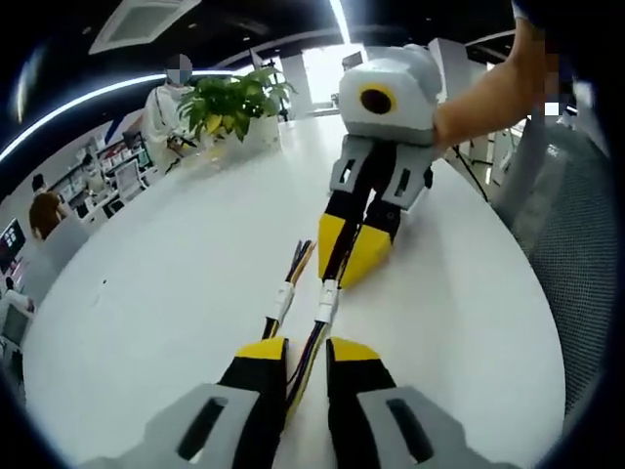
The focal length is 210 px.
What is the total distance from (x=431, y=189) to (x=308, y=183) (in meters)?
0.198

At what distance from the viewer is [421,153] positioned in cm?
13.7

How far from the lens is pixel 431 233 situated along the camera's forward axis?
190 millimetres

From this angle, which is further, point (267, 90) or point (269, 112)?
point (269, 112)

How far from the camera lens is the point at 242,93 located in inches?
18.04

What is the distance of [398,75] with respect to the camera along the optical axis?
0.095 meters

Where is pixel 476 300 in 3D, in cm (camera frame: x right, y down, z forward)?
(13.0, 4.5, 11.9)

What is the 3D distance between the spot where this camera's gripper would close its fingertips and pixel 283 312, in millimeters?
27

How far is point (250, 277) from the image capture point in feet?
0.602

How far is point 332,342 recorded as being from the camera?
10.5 centimetres

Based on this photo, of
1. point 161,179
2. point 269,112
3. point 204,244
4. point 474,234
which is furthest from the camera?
point 161,179

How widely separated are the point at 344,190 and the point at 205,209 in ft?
0.923

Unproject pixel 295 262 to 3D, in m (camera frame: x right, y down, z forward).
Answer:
(-0.014, 0.017, 0.184)

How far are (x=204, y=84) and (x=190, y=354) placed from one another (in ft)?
2.305

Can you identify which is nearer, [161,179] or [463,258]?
[463,258]

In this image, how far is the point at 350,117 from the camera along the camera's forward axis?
14.3 centimetres

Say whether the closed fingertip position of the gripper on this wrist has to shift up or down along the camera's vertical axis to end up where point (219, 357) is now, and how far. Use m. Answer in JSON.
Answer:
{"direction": "down", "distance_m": 0.032}

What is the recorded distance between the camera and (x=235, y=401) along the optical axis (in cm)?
4.6

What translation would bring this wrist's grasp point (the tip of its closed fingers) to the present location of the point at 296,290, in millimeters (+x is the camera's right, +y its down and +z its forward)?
(-9, -12, 40)

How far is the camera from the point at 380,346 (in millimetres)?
115

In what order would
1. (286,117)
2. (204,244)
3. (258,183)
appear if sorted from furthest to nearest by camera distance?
(286,117) > (258,183) > (204,244)

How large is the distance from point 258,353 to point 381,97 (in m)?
0.172

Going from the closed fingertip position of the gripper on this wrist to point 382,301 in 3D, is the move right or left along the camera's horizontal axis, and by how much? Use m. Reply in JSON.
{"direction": "right", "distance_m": 0.055}

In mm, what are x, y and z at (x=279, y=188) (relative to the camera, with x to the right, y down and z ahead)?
(-53, -93, 340)

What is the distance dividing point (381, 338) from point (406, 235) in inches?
4.45

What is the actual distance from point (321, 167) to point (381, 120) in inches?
10.49
